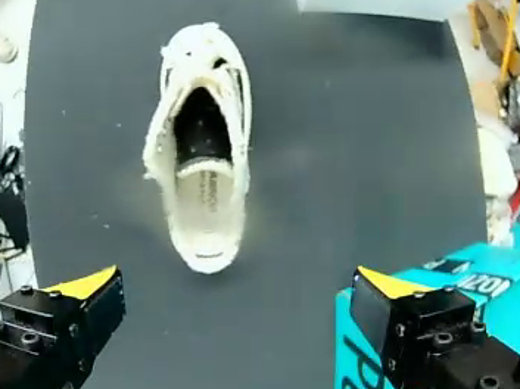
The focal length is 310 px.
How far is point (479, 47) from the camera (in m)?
1.363
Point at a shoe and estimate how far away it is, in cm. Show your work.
Position in the image: (201, 124)
Opposite edges: (145, 146), (248, 150)
Size in pixels = √((248 - 145)² + (150 - 146)²) = 103 px
Physical size ≈ 9.1 cm
Depth = focal length × physical size / size in pixels = 310 × 9.1 / 103 = 27.4 cm
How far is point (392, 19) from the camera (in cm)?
41.2
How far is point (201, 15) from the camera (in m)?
0.371
